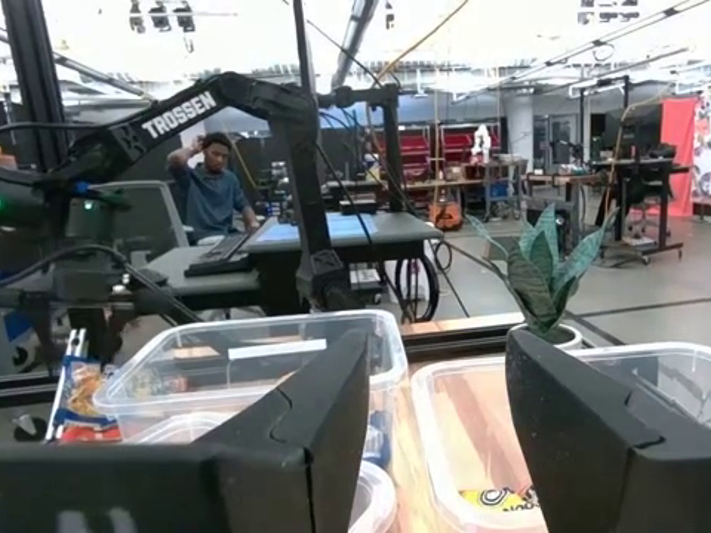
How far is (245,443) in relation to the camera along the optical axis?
0.06 m

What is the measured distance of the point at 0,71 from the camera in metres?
4.24

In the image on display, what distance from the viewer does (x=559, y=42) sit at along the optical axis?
4949 millimetres

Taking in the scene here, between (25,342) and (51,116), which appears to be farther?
(25,342)

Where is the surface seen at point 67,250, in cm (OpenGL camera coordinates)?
(-32.2, 1.7, -55.7)

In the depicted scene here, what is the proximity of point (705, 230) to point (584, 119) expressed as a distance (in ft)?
6.47

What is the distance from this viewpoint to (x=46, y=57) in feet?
2.13

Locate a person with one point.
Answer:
(214, 181)

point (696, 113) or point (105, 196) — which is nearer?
point (105, 196)

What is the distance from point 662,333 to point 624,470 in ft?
10.49

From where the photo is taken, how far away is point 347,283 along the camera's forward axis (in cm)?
73.6

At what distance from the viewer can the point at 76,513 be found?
1.40 inches

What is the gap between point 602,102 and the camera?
524.2 centimetres

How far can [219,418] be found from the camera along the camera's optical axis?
35.4 centimetres

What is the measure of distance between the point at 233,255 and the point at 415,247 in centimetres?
46.8

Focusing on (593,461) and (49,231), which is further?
(49,231)

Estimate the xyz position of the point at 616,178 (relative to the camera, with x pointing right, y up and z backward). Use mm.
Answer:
(2524, 852, -4385)

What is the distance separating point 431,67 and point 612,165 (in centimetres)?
209.1
